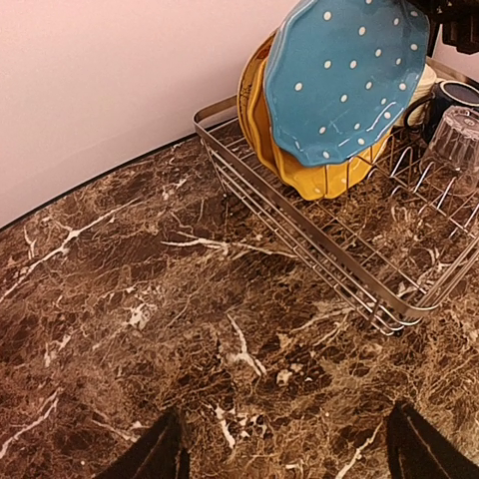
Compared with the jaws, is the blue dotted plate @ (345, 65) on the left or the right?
right

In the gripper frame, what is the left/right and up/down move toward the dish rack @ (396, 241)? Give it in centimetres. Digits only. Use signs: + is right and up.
(+13.1, -7.1)

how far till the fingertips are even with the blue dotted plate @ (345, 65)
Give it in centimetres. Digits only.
25.0

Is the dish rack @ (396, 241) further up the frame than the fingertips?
yes

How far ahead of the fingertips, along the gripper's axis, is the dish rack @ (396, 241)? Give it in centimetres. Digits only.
29.1

